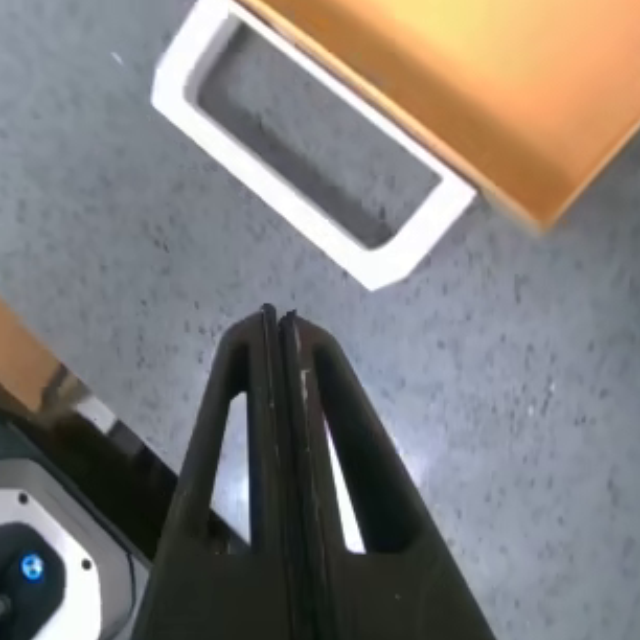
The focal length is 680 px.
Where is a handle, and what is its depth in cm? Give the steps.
Position in the image: (379, 266)
Opposite edges: (176, 34), (431, 247)
Span in pixels = sqrt((431 - 176)^2 + (247 - 34)^2) = 332 px
True span ≈ 14.6 cm
Distance = focal length * true span / span in pixels = 680 * 14.6 / 332 = 29.9 cm
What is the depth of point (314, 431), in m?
0.090
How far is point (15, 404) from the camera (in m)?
0.489
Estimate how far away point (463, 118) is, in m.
0.293
